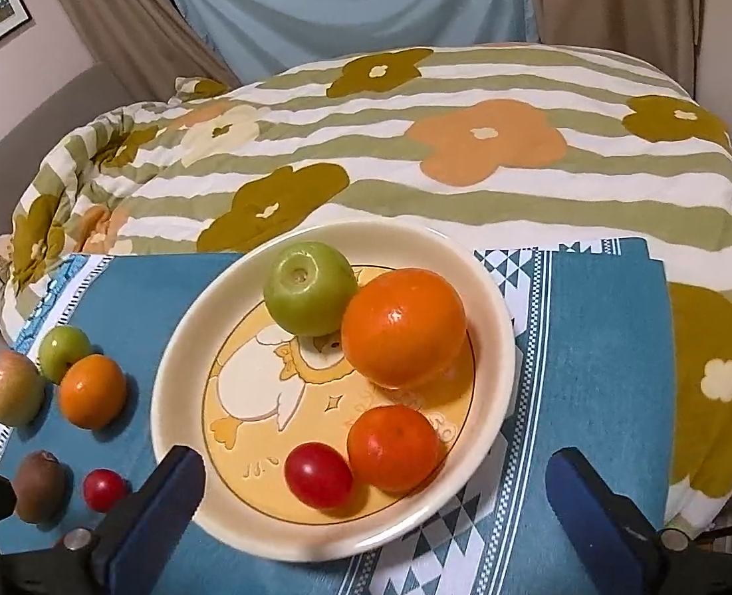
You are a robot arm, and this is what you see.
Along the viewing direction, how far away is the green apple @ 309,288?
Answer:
Roughly 208 millimetres from the viewpoint.
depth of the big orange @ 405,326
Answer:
That's 171 millimetres.
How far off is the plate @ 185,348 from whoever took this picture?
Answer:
Estimated at 236 millimetres.
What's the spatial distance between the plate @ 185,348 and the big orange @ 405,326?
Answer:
About 147 millimetres apart.
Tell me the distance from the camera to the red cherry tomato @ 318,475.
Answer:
159 millimetres.
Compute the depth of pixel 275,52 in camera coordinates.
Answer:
Roughly 1395 millimetres from the viewpoint.
